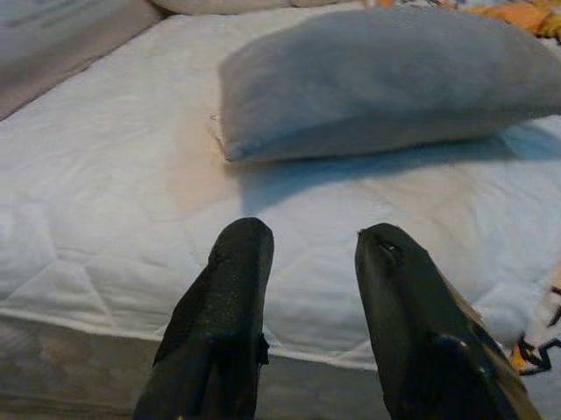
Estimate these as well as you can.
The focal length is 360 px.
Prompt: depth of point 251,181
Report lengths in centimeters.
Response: 45.5 centimeters

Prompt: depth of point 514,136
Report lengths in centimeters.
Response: 48.9 centimeters

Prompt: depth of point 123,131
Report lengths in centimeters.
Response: 58.5 centimeters

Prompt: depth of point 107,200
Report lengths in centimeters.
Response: 45.3 centimeters

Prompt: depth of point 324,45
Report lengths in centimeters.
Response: 37.1 centimeters

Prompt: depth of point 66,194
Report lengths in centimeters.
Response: 46.8 centimeters

